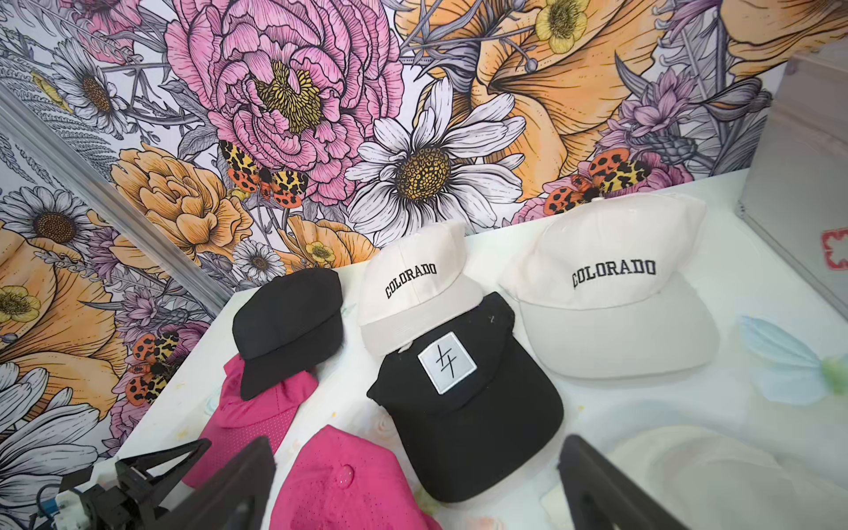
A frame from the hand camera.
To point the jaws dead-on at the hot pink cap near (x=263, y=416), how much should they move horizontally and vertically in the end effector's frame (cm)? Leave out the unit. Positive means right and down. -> [-21.6, 26.0]
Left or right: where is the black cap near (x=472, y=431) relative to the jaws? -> right
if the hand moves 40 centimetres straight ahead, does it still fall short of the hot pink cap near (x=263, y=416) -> no
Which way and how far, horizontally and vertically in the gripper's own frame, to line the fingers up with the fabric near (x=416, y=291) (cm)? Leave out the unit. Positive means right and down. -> [-0.3, 12.0]
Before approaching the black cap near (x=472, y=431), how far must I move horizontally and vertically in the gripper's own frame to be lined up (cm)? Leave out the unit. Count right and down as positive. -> [5.4, 16.9]
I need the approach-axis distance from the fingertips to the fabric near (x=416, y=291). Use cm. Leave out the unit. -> 31.0
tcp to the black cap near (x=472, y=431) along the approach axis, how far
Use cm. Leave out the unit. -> 13.6
